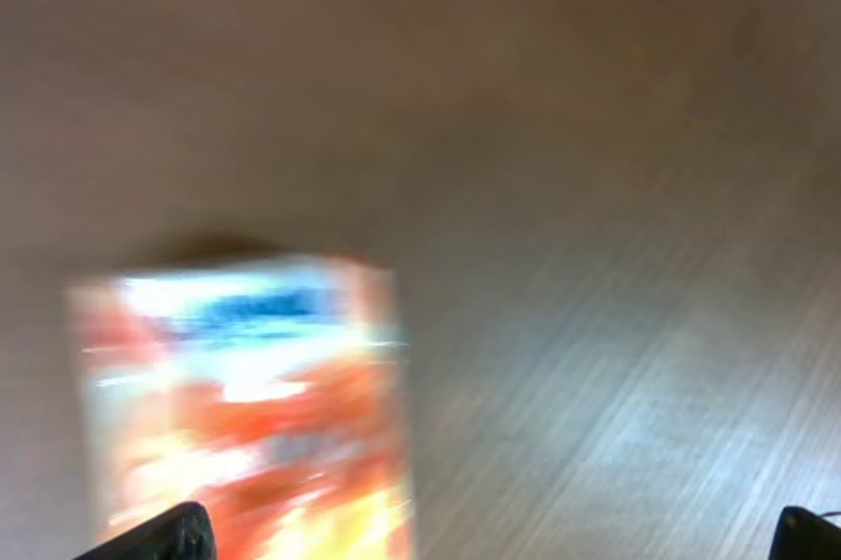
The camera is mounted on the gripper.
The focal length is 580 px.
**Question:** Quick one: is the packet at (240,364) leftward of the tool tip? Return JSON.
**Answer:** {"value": true}

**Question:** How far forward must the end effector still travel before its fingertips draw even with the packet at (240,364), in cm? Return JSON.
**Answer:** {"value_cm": 4.4}

